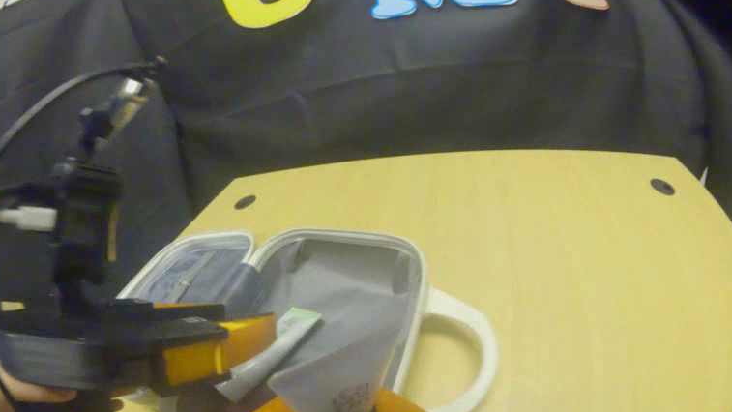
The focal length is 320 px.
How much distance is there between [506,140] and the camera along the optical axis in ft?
2.335

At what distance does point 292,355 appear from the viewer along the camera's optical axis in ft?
0.961

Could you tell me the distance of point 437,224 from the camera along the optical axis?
0.461 m

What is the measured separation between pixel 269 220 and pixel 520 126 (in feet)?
2.017

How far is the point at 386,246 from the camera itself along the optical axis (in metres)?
0.345

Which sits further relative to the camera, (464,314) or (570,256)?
(570,256)

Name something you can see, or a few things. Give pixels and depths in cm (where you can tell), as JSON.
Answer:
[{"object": "suitcase", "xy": [415, 282]}, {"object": "grey tube", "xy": [337, 379]}, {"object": "wooden table", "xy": [584, 282], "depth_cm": 30.6}]

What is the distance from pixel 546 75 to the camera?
0.593 metres

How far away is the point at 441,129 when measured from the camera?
0.739 m

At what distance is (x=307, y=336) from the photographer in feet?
1.044

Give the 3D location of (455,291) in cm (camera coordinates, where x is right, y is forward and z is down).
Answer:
(10.6, 34.6, 10.6)

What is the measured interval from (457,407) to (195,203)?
96.2 centimetres

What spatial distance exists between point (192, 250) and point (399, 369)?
40.1cm

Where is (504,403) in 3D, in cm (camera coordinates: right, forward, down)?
(13.4, 21.5, 18.9)

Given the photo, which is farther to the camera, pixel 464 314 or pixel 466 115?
pixel 466 115

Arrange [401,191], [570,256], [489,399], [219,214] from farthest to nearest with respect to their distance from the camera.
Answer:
1. [219,214]
2. [401,191]
3. [570,256]
4. [489,399]

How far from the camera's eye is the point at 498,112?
2.232 ft

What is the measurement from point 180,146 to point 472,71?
0.790 metres
